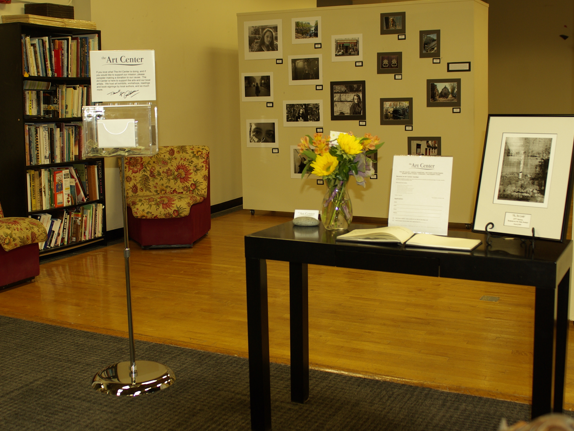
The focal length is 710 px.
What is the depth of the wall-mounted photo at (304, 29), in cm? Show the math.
Opposite edges: (291, 28), (321, 28)
True size ≈ 29.2 cm
Size in the image = 321 − 291 = 30 px
Distance from the camera = focal length × true size / size in the image = 710 × 29.2 / 30 = 691.1 cm
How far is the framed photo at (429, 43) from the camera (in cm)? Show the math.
Opposite edges: (429, 30), (429, 57)
True size ≈ 26.1 cm
Size in the image = 57 − 30 = 27 px
Distance from the camera = focal length × true size / size in the image = 710 × 26.1 / 27 = 686.3 cm
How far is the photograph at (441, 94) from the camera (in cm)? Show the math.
Opposite edges: (426, 92), (460, 92)
True size ≈ 30.8 cm
Size in the image = 460 − 426 = 34 px
Distance from the camera = focal length × true size / size in the image = 710 × 30.8 / 34 = 643.2 cm
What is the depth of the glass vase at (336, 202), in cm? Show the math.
Opposite edges: (336, 181), (336, 230)
True size ≈ 18.3 cm
Size in the image = 230 − 181 = 49 px
Distance from the camera = focal length × true size / size in the image = 710 × 18.3 / 49 = 265.2 cm
